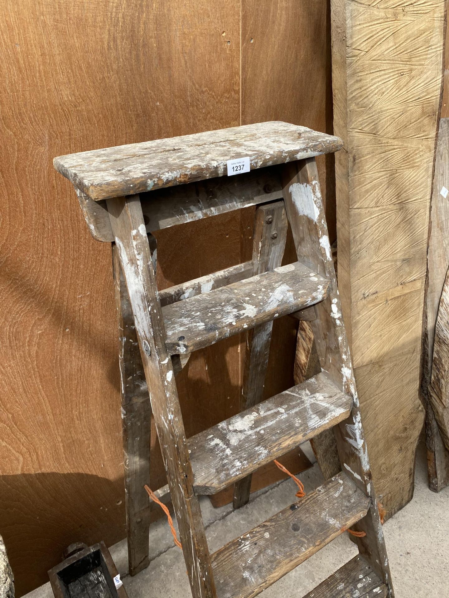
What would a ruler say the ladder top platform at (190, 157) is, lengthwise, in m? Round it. Probably 0.45 m.
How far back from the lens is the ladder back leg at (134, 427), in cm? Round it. Roughly 147 cm from the viewpoint.
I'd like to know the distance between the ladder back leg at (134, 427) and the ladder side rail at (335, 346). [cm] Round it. roughly 47 cm
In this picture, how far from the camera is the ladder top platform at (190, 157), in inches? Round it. I'd say 44 in.
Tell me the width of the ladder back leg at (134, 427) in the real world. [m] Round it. Looks like 0.05 m.
